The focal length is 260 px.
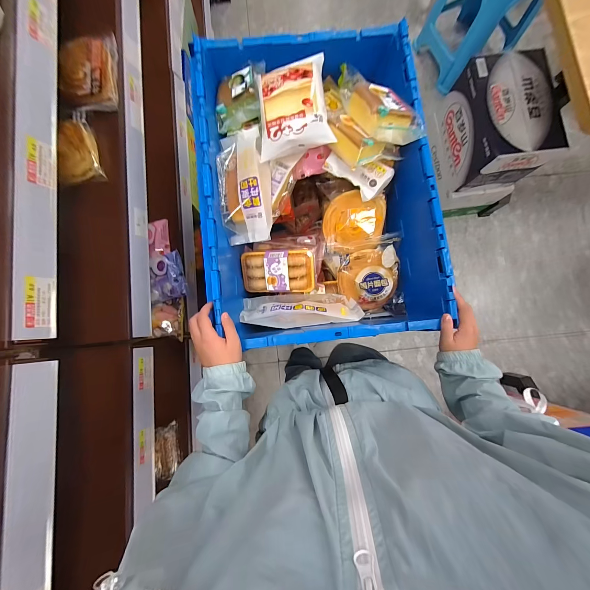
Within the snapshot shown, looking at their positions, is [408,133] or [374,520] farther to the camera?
[408,133]

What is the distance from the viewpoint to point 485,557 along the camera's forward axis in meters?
0.14

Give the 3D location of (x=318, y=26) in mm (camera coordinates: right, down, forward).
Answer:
(138, -1594, 1568)

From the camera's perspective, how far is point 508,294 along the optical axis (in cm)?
136.6

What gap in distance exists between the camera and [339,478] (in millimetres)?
216

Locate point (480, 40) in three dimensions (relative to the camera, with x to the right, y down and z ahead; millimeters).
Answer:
(856, -1175, 1216)

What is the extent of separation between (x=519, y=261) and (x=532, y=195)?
1.164 feet

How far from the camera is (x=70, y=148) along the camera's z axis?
0.55 m

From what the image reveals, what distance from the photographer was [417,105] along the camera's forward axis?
47.9cm

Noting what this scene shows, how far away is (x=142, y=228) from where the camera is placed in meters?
0.58

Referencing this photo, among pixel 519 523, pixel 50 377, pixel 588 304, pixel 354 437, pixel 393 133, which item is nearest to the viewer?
pixel 519 523

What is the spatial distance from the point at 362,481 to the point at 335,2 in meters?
2.23

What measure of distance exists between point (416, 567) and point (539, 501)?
8.4 centimetres

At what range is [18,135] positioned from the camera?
1.120 ft

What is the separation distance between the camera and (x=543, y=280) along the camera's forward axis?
135.9 centimetres

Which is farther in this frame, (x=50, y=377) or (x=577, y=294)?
(x=577, y=294)

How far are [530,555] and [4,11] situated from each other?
0.75m

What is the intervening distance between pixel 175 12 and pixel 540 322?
2.12m

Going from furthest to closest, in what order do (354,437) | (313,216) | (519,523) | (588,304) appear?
(588,304)
(313,216)
(354,437)
(519,523)

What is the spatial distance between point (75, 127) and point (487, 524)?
2.828 feet

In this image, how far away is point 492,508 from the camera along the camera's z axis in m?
0.16

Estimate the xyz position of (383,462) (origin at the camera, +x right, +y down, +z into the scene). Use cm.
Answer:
(7.0, 13.3, 21.0)
